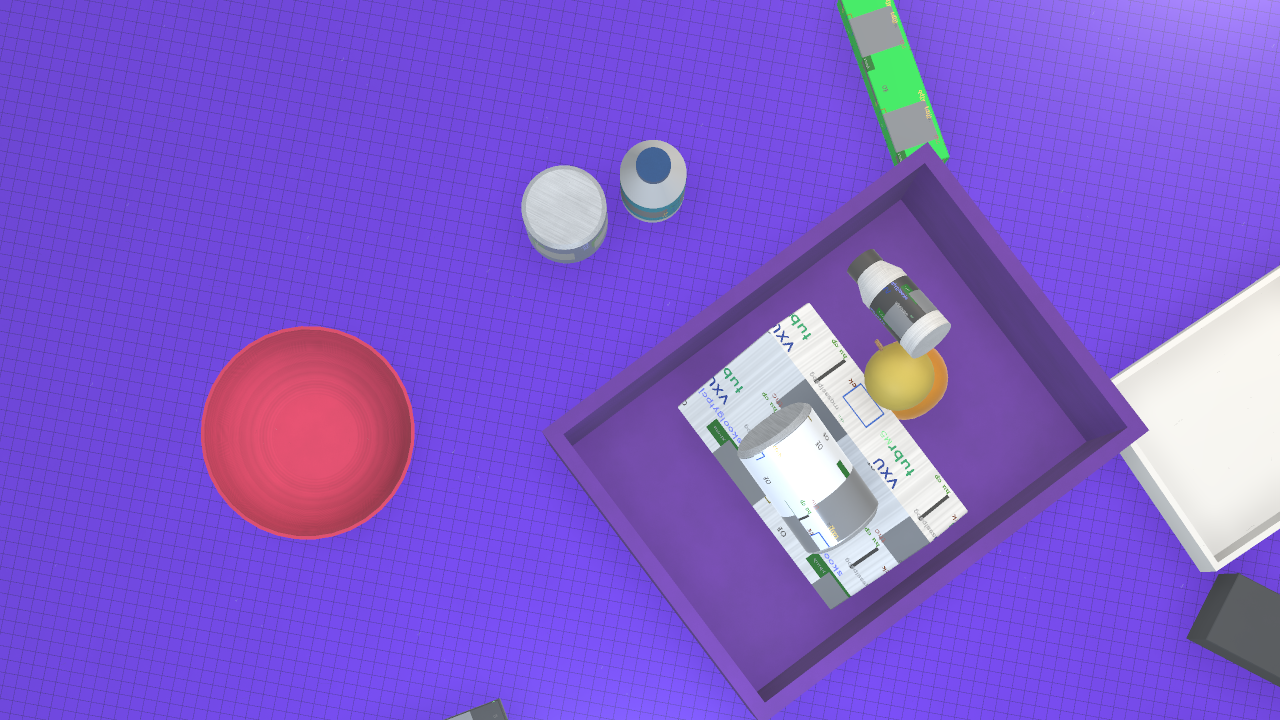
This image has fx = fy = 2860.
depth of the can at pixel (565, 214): 2.5m
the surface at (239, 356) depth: 2.5m
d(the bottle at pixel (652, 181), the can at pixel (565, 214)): 0.1m
